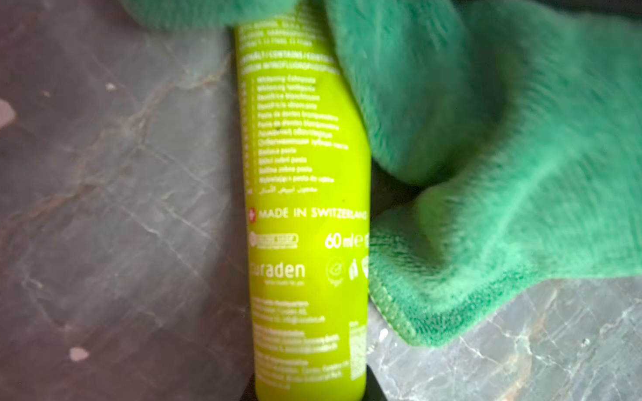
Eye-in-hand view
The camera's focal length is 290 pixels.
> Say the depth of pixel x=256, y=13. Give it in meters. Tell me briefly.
Pixel x=256, y=13 sits 0.074 m from the camera.
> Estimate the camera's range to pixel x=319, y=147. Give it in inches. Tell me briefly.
Pixel x=319, y=147 lies at roughly 2.9 in from the camera.
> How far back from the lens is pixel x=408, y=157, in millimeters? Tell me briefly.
Pixel x=408, y=157 has a depth from the camera of 85 mm.
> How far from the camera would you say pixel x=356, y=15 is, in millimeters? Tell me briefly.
In camera coordinates, pixel x=356, y=15 has a depth of 76 mm.
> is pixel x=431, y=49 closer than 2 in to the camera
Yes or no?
No
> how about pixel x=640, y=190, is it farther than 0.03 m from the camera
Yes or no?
Yes
